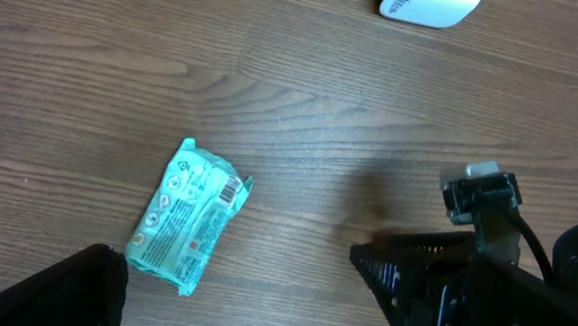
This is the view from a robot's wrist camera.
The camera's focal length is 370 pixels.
lens-to-teal packet distance (mm) ... 333
end effector lateral offset to the teal packet (mm) ... left: 81
